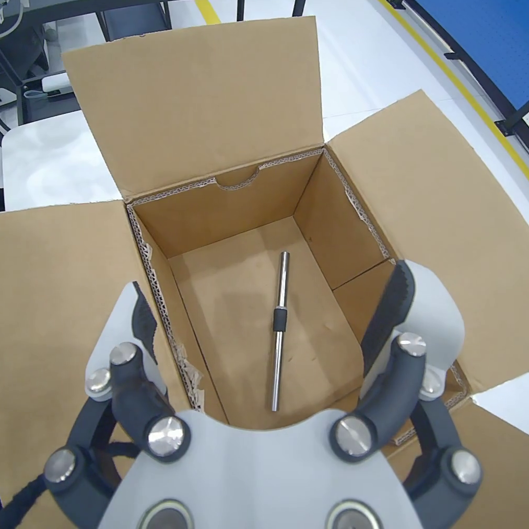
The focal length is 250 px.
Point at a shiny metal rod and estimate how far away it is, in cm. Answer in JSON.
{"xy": [281, 311], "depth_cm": 35.5}
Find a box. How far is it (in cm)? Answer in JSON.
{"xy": [223, 169], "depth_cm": 25.9}
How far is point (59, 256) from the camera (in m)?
0.192
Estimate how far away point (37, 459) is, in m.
0.138
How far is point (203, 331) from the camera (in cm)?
35.0
